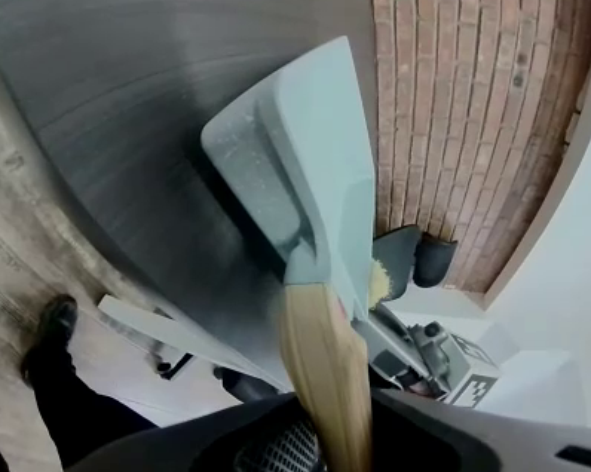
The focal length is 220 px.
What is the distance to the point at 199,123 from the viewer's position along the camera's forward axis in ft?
0.31

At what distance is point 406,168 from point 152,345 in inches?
47.58

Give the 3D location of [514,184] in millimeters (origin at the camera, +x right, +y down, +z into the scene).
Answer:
(796, -240, 611)

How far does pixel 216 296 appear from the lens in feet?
0.36

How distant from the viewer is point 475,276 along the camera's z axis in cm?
94.9

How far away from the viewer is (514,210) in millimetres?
661

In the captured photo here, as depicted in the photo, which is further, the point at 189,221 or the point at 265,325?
the point at 265,325

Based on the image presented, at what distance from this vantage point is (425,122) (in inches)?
25.47

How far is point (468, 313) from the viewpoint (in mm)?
940

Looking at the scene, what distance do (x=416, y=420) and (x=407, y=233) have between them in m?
0.83

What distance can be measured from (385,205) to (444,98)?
0.47 m

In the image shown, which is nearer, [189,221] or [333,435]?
[333,435]

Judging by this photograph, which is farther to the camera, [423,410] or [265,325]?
[265,325]

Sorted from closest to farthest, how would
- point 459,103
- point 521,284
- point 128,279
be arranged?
point 128,279, point 459,103, point 521,284

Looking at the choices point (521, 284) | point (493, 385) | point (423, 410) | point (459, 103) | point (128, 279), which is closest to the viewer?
point (423, 410)

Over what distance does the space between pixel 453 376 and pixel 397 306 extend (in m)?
1.06

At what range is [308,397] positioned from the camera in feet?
0.22

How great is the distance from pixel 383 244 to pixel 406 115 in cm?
45.7

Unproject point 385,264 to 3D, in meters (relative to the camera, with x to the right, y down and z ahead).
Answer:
(0.377, 0.115, 0.887)

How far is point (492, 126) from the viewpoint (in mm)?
551

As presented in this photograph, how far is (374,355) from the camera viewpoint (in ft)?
0.51

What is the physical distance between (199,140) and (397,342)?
0.631 ft

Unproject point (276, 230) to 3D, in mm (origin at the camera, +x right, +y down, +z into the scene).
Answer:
(-9, -3, 110)
